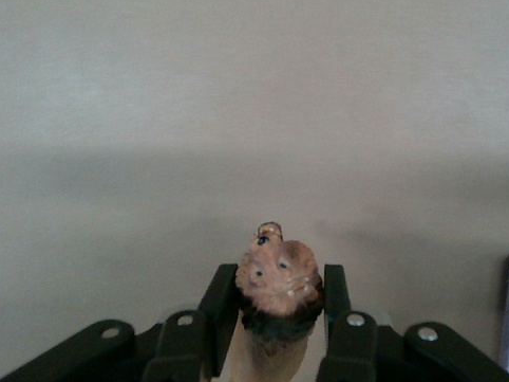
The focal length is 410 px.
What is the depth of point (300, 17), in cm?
25.5
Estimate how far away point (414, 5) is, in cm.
24.9
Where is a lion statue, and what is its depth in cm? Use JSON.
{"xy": [278, 299], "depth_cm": 13.5}
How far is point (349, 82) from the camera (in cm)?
25.5
